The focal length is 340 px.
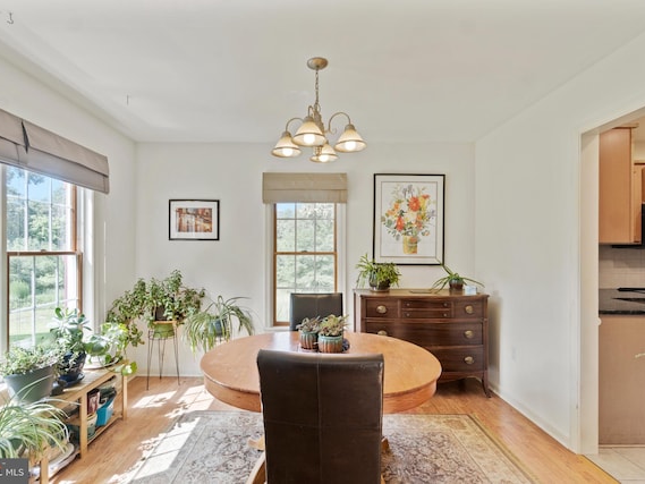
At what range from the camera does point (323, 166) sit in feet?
11.8

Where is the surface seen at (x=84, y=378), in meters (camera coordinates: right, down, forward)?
(-1.59, 0.90, 2.24)

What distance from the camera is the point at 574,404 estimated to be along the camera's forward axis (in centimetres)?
230

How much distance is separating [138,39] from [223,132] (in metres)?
1.50

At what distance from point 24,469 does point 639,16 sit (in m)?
3.58

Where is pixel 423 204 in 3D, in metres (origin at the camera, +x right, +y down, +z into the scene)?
(1.06, -0.40, 3.67)

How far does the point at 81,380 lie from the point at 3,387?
0.39 meters

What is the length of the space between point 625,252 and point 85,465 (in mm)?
4513

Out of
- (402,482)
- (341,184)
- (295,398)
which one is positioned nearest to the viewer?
(295,398)

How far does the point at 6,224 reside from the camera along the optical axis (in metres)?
2.03

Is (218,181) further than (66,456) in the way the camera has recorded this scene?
Yes

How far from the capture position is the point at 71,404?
203 centimetres

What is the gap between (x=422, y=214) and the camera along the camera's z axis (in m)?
3.67

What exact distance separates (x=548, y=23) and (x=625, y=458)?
2.63m

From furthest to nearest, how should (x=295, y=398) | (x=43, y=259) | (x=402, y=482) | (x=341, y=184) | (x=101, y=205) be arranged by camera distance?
(x=341, y=184) > (x=101, y=205) > (x=43, y=259) > (x=402, y=482) > (x=295, y=398)

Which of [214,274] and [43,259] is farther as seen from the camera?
[214,274]

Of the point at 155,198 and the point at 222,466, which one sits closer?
the point at 222,466

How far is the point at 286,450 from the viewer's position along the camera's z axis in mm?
1271

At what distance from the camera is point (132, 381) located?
11.2 ft

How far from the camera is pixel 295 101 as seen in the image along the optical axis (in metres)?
2.61

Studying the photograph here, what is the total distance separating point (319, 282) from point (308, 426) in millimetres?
2493

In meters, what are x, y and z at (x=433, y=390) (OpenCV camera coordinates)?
(0.50, 0.68, 1.58)

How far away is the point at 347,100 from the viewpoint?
258 centimetres
